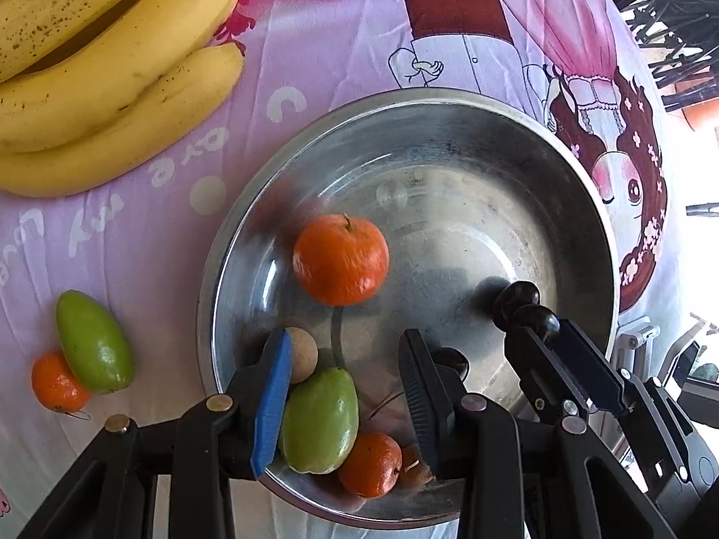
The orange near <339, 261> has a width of 4.0 centimeters.
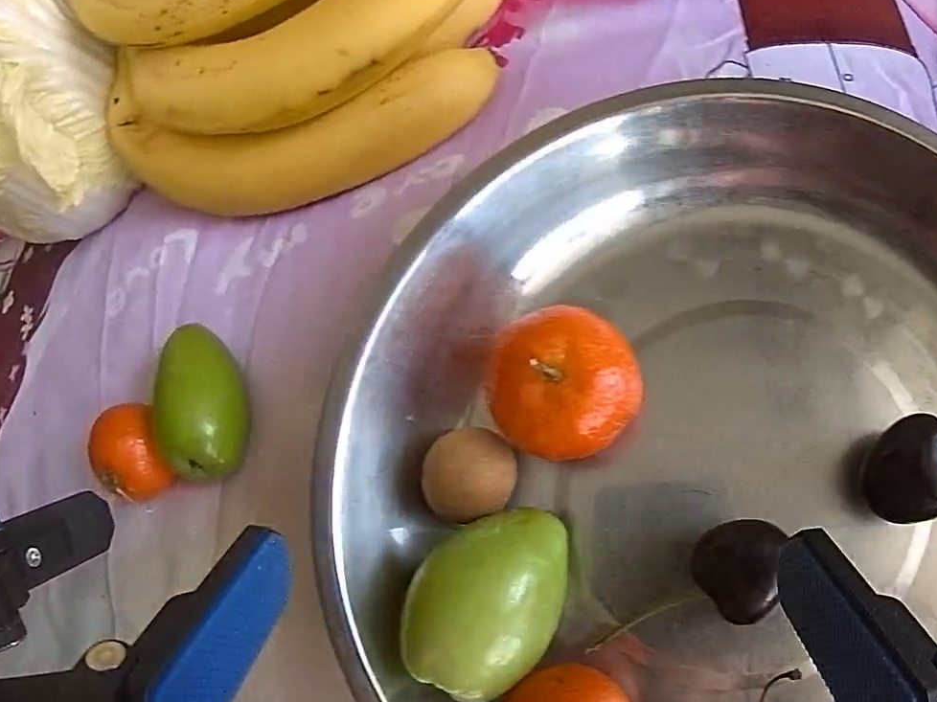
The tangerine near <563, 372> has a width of 3.9 centimeters.
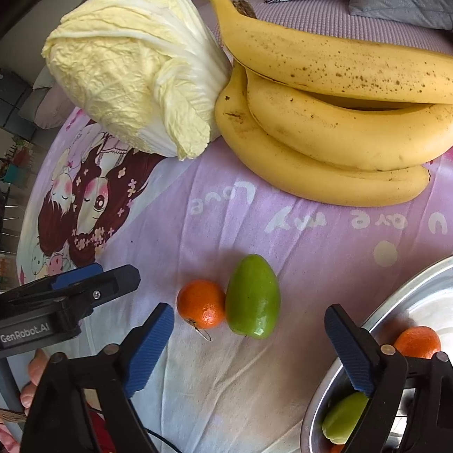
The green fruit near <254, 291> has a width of 3.6 centimeters.
